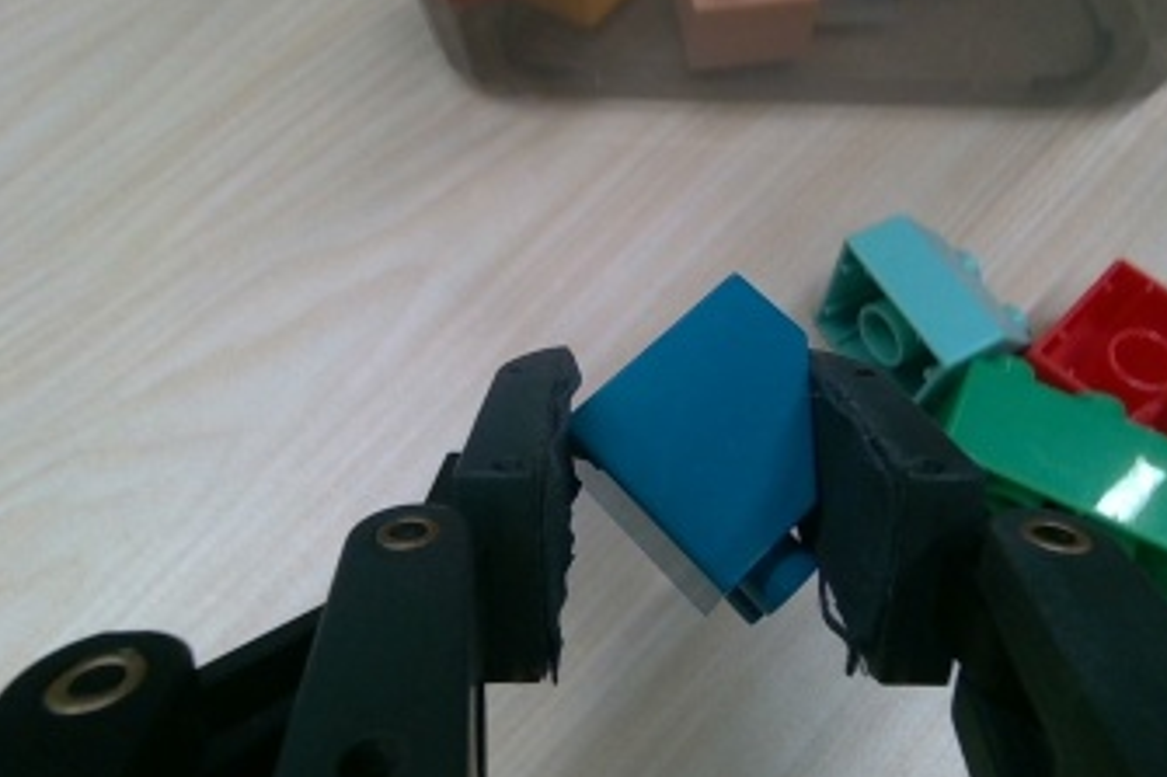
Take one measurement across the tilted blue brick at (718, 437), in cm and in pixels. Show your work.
Physical size ≈ 3.3 cm
Endpoints: (641, 353), (797, 522)
Size in the image = √((797 - 641)² + (522 - 353)²) = 230 px
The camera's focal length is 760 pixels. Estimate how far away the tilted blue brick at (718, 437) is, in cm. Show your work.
Distance from the camera = focal length · physical size / size in the image = 760 · 3.3 / 230 = 10.9 cm
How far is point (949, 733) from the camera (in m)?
0.135
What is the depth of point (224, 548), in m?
0.155
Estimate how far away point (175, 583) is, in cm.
15.2
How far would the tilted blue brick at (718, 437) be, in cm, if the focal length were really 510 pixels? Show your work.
Distance from the camera = focal length · physical size / size in the image = 510 · 3.3 / 230 = 7.3 cm
